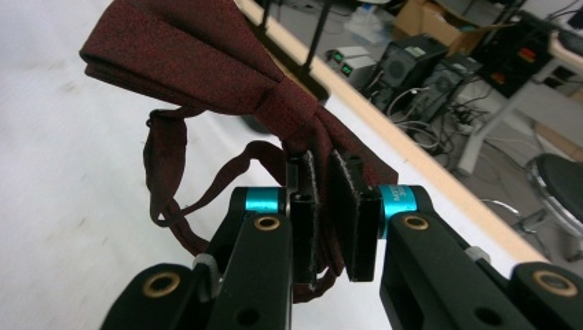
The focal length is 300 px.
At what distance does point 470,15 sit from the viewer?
2542mm

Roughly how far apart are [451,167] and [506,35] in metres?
1.404

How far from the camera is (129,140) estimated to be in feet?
0.810

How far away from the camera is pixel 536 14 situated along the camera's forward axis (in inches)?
85.41

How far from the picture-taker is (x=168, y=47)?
0.289ft

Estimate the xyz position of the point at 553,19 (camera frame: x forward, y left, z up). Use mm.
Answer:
(1182, -1040, 574)

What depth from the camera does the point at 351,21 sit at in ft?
7.471

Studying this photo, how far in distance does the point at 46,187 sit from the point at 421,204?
236mm

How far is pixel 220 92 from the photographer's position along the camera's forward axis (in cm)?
9.6

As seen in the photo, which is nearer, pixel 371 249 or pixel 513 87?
pixel 371 249

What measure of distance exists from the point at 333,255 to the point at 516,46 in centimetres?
270.9

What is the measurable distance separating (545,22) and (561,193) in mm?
1804

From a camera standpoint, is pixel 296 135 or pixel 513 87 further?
pixel 513 87

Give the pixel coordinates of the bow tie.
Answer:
(206,55)

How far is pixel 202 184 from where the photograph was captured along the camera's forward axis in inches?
9.42

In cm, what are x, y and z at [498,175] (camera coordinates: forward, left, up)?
(154.1, -107.5, -5.7)

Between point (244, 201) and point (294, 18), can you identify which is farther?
point (294, 18)

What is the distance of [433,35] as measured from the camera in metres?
2.104
